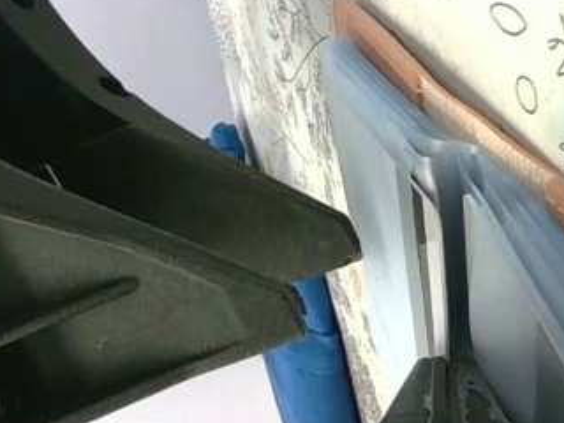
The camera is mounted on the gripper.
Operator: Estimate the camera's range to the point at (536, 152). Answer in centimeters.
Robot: 11.1 cm.
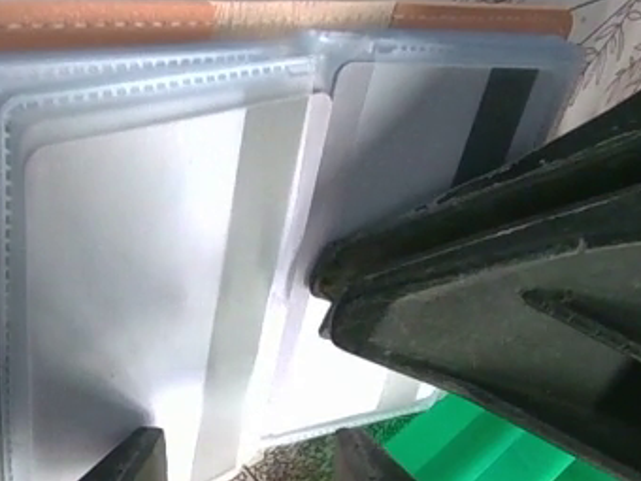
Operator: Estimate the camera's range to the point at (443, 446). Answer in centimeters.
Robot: 21.6 cm.
